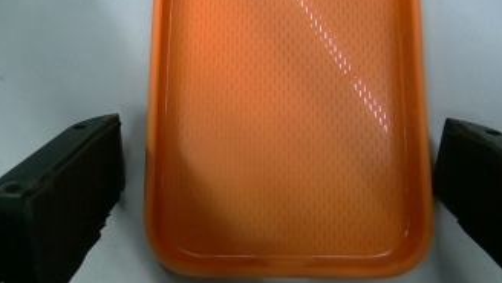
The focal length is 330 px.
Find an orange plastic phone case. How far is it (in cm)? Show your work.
Location: (286, 95)
Edges: (149, 98), (424, 98)
Apparent span = 424 - 149 = 275 px
Actual span ≈ 7.5 cm
Distance from the camera = focal length · actual span / apparent span = 330 · 7.5 / 275 = 9.0 cm
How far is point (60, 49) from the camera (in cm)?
10.1
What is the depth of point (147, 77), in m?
0.099
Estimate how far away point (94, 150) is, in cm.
7.2
